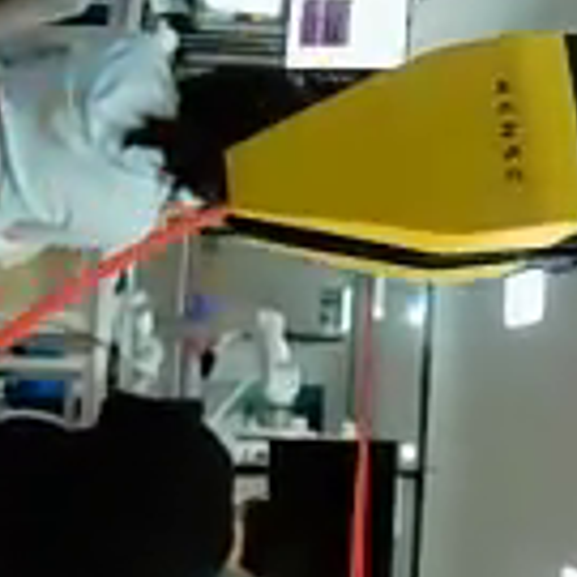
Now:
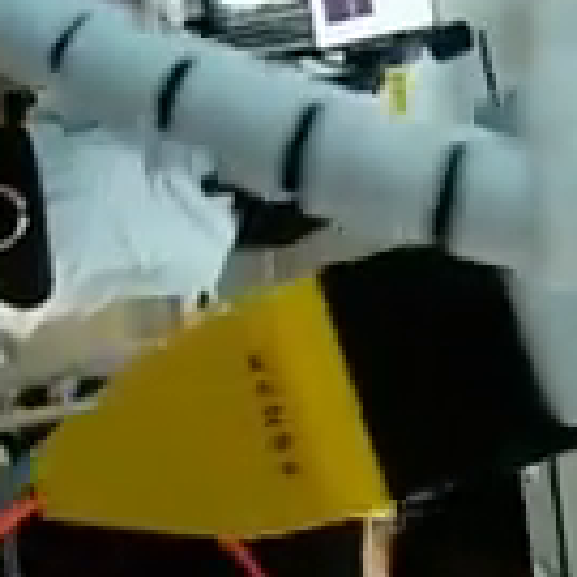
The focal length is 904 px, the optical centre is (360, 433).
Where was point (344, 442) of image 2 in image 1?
[565, 162]
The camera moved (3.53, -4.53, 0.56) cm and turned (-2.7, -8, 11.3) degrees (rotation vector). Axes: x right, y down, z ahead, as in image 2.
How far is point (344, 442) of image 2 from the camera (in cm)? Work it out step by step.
In image 1: (565, 162)
Lens distortion: too large to triangulate
Depth ≈ 9.6 cm
